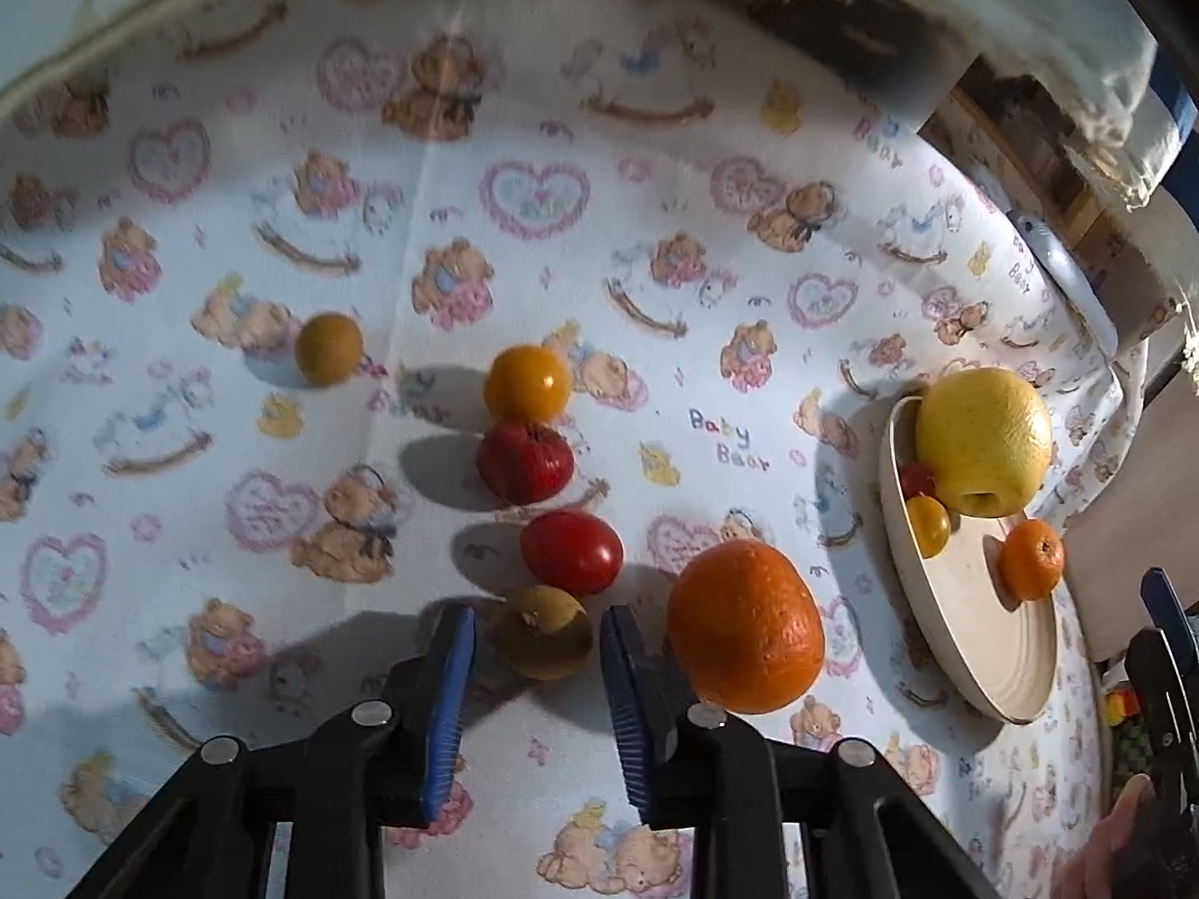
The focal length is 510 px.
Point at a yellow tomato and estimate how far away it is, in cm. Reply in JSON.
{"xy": [527, 387], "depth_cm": 15.6}
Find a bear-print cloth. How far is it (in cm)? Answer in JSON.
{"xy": [149, 545], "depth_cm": 11.8}
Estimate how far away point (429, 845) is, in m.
0.101
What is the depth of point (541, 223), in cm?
16.3
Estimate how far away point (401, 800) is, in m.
0.063
